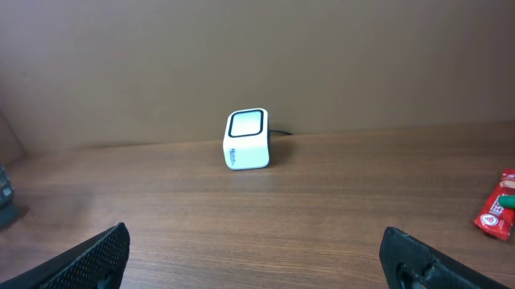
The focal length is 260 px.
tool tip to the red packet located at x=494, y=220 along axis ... 164 millimetres
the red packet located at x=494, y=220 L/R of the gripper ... right
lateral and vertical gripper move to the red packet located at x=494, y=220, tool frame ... right 274 millimetres, down 132 millimetres
